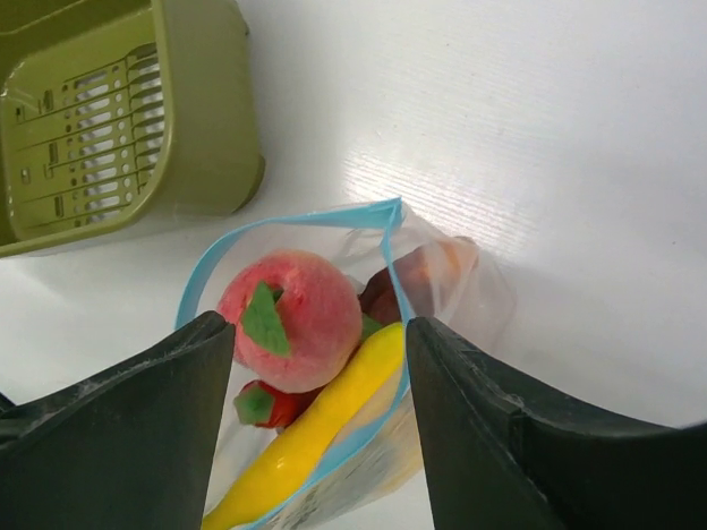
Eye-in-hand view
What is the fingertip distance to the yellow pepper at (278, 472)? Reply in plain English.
The yellow pepper is 11.8 cm away.
